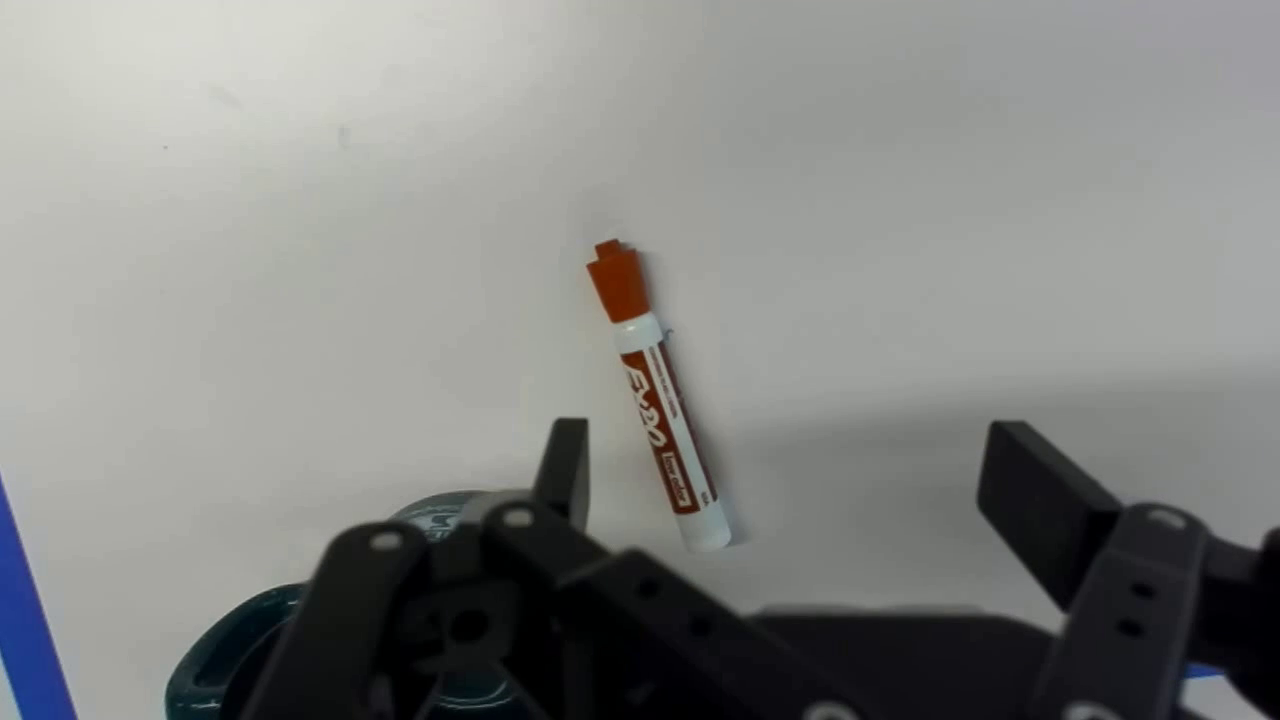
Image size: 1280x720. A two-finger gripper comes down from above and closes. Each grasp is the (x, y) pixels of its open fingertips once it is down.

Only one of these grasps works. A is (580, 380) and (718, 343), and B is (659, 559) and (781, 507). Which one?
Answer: A

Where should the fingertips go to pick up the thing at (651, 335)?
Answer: [[613, 413], [709, 383]]

